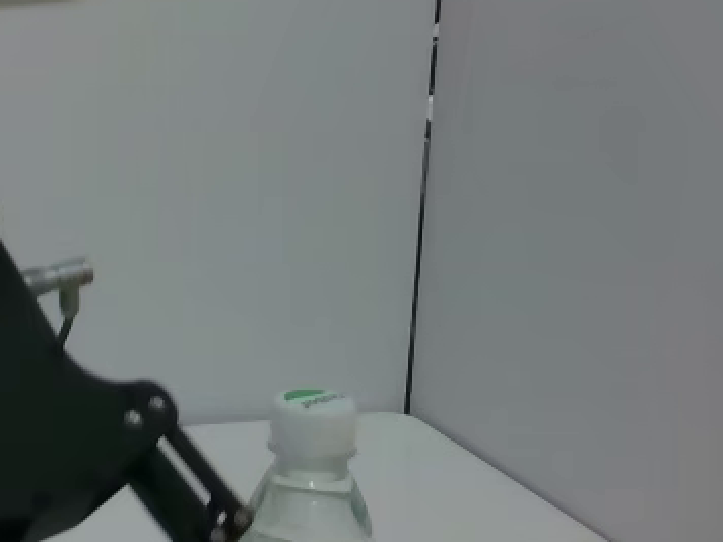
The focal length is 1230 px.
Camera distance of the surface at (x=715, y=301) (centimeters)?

roughly 72.4 cm

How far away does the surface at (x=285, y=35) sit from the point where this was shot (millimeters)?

roughly 931 mm

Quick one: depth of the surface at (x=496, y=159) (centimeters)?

roughly 92.0 cm

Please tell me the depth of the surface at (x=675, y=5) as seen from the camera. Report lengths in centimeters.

roughly 74.3 cm

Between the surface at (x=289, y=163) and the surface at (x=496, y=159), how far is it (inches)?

roughly 6.3 in

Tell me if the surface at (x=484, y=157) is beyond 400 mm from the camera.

yes

